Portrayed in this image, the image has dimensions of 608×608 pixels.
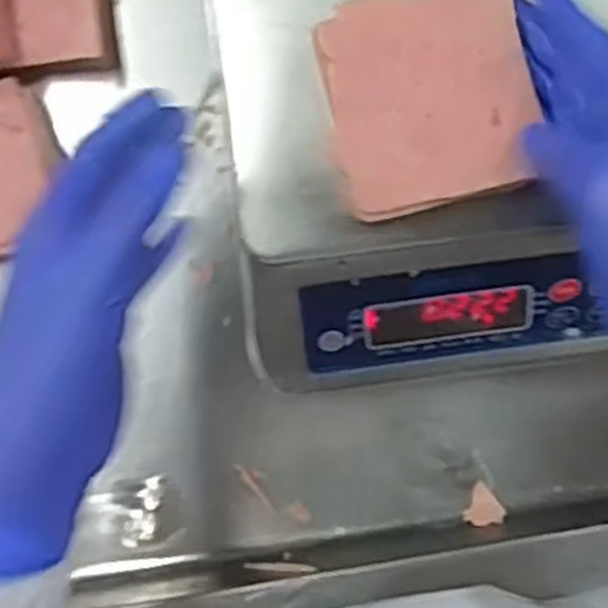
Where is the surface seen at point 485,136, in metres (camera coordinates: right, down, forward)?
(0.077, -0.071, 0.387)

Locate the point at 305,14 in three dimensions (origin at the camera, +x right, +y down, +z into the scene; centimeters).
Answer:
(0.1, -13.6, 42.8)

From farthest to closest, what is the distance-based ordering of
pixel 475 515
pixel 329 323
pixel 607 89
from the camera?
pixel 475 515, pixel 329 323, pixel 607 89

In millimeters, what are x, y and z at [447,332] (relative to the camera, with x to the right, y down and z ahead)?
(76, 15, 485)

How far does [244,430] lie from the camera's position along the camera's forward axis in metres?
0.564

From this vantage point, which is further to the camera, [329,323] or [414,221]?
[329,323]

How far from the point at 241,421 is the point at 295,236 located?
6.97 inches

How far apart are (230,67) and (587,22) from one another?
0.541ft

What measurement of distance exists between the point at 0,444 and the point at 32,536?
0.116 feet

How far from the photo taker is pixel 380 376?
50.3cm

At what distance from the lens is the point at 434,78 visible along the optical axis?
38.7 centimetres

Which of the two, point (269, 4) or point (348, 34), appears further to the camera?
point (269, 4)

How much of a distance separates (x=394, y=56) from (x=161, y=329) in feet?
0.771

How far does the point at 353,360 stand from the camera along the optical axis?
0.494 meters

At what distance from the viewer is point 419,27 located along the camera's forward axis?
38.9cm

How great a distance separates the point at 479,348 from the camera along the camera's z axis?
49.3 centimetres

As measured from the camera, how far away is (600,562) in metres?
0.500

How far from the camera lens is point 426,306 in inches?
18.76

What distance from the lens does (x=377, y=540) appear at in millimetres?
533

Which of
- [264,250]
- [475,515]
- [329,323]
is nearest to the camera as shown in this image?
[264,250]

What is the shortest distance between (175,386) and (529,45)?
0.944ft

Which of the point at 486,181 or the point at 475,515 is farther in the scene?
the point at 475,515
